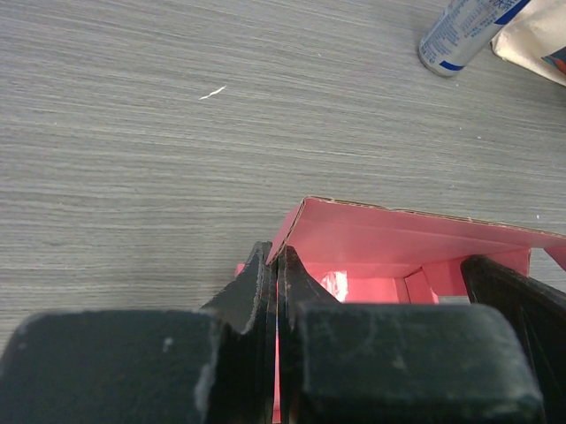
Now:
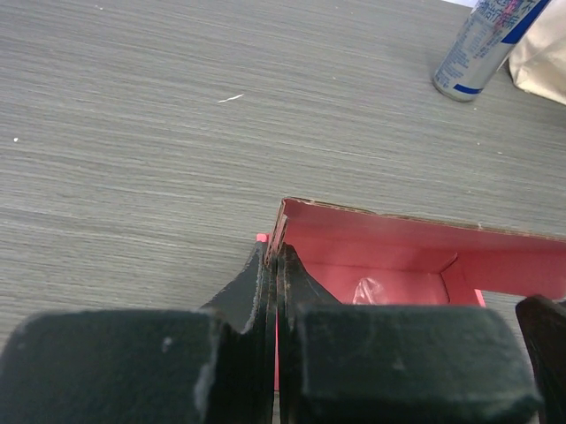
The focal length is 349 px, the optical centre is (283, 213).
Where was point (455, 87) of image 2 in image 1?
[442, 63]
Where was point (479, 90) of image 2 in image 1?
[463, 66]
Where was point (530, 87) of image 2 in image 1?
[507, 55]
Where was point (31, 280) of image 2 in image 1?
hidden
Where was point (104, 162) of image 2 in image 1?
[88, 195]
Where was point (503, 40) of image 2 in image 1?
[497, 21]
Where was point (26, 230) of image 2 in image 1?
[22, 292]
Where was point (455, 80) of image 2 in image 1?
[441, 57]
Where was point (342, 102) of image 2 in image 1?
[330, 88]
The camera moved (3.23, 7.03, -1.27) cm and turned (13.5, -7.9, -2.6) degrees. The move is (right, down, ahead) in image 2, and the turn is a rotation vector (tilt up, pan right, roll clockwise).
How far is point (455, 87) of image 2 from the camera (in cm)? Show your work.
Same point in image 1: (442, 63)
Lens distortion: small
Without the rotation = (442, 63) rotated by (-13.5, 7.9, 2.6) degrees = (496, 154)
Shift in y = 154 - 87 = 67 px
Pixels from centre = 154 - 213 = -59 px
Depth = (focal length * move down - pixels from centre * move ahead) / shift = (349 * 7.03 - (-59) * (-1.27)) / 67 = (2453.47 - 74.93) / 67 = 2378.54 / 67 = 35.5 cm
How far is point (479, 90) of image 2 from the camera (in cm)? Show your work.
Same point in image 1: (463, 66)
Lens distortion: small
Without the rotation = (463, 66) rotated by (-13.5, 7.9, 2.6) degrees = (519, 157)
Shift in y = 157 - 90 = 67 px
Pixels from centre = 157 - 213 = -56 px
Depth = (focal length * move down - pixels from centre * move ahead) / shift = (349 * 7.03 - (-56) * (-1.27)) / 67 = (2453.47 - 71.12) / 67 = 2382.35 / 67 = 35.6 cm
